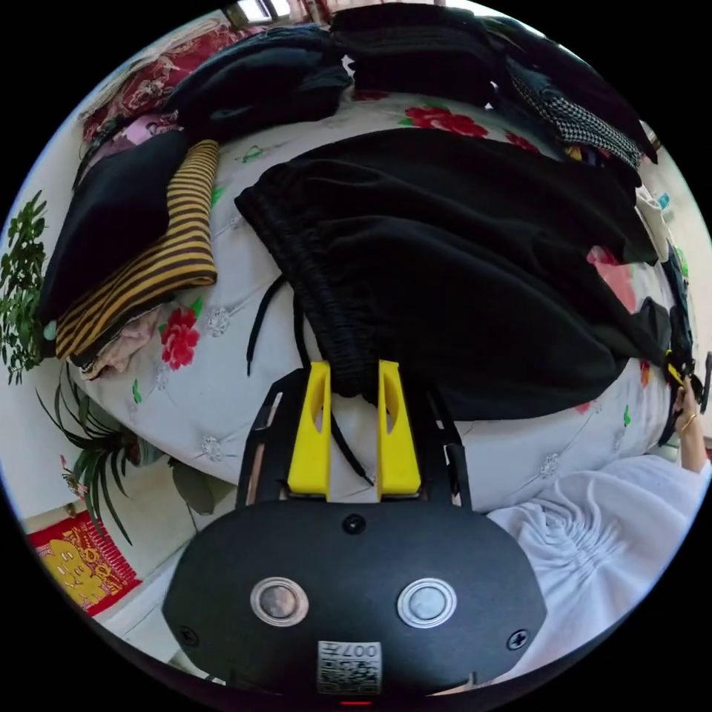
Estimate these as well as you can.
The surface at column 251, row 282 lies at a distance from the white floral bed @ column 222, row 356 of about 9 cm.
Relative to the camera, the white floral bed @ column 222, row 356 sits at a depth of 20 cm.
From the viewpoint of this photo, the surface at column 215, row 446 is 20 cm away.
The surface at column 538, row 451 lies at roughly 18 cm from the camera.
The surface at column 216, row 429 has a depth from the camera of 20 cm.
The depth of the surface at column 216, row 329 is 21 cm.
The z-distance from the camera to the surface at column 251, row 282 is 21 cm.
